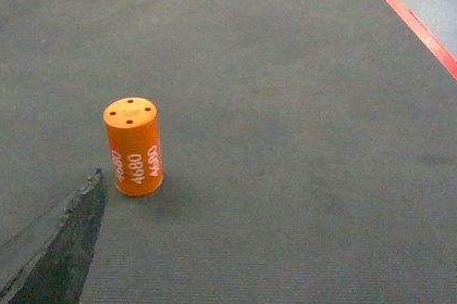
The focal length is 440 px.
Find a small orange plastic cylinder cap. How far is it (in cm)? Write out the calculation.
Location: (128, 117)
Edge pixels: (127, 98), (140, 196)
Size in pixels = sqrt((140 - 127)^2 + (196 - 98)^2) = 99 px
Real size: about 9.0 cm
Distance from the camera = focal length * real size / size in pixels = 440 * 9.0 / 99 = 40.0 cm
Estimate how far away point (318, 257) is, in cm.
34.7
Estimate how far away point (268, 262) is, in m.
0.343
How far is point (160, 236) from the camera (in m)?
0.362
